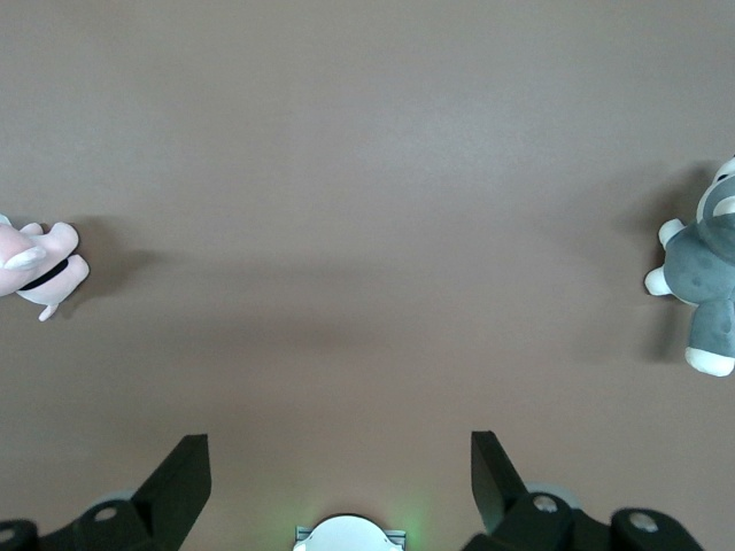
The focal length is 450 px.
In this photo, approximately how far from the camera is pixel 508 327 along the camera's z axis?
0.674 m

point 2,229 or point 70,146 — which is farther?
point 70,146

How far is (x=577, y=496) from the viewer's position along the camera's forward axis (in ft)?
2.371

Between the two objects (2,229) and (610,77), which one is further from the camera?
(610,77)

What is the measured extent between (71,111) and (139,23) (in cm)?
16.1

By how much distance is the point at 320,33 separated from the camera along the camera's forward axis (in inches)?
23.88

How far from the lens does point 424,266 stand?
26.04 inches

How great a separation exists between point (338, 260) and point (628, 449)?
1.813ft

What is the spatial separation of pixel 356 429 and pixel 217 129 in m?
0.505

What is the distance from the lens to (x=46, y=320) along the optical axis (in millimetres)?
694

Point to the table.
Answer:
[551, 310]

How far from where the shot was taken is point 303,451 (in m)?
0.724

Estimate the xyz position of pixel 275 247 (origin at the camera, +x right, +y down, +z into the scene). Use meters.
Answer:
(-0.142, -0.045, 0.663)

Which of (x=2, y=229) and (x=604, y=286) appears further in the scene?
(x=604, y=286)

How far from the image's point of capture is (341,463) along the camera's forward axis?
725mm

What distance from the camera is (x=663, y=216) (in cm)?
63.6

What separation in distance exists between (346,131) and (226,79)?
18.2 cm

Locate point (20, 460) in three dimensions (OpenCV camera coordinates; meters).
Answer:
(-0.589, 0.309, 0.741)
